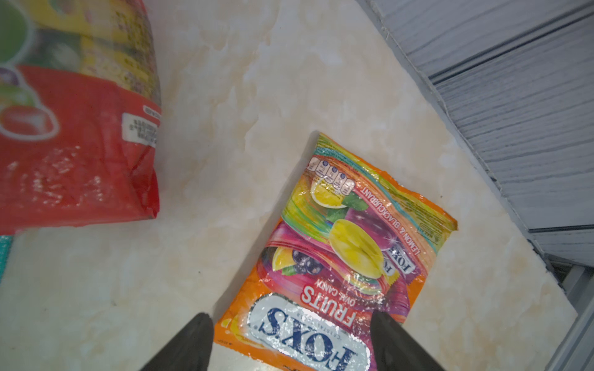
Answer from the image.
Prompt: Which one is more distant from the lens: the spot at (189, 61) or the spot at (353, 43)?
Response: the spot at (353, 43)

Prompt: How far are the spot at (325, 250) and the spot at (189, 61) from each other?
Response: 16.4 cm

Prompt: what is distance of the spot at (256, 69) to the camera
Response: 16.1 cm

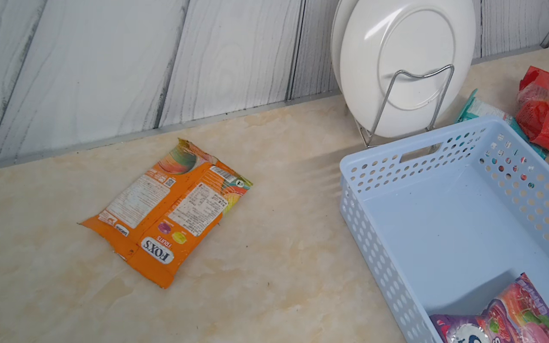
Prompt: Which one is more distant from the lens: the spot at (307, 336) or the spot at (58, 283)?
Response: the spot at (58, 283)

Prompt: How far are the spot at (184, 65) and the spot at (440, 251) from each other?
Response: 42.6 cm

Prompt: what is distance of the spot at (184, 65) to the camera
Response: 45.3 cm

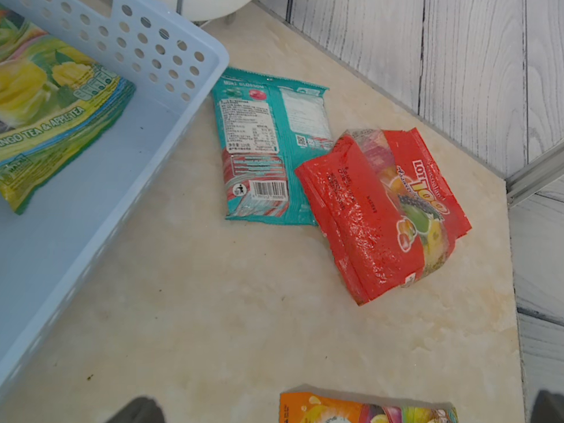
Prompt: Which one is more distant from the lens: the spot at (540, 397) or the spot at (142, 96)?
Response: the spot at (142, 96)

Prompt: How far are the spot at (362, 375) and the spot at (474, 251) from each other?
Response: 22.8 cm

Prompt: what is distance of the spot at (22, 124) to the camera
Response: 28.7 cm

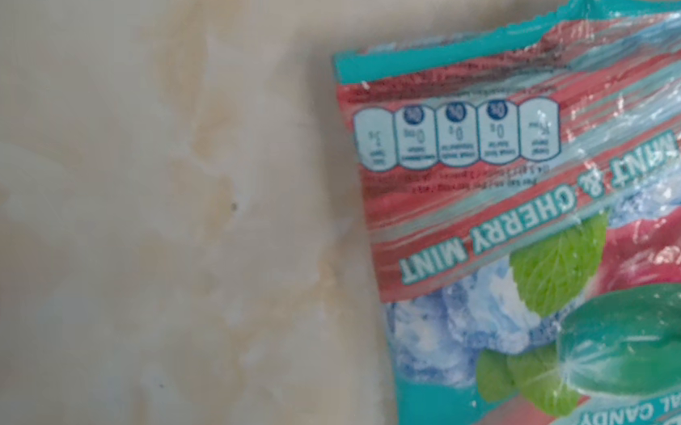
Prompt: How far are the spot at (625, 179) and the spot at (243, 2) from each other?
Response: 8.6 cm

Prompt: what is distance of the spot at (623, 127) to the camera
Response: 10.2 cm

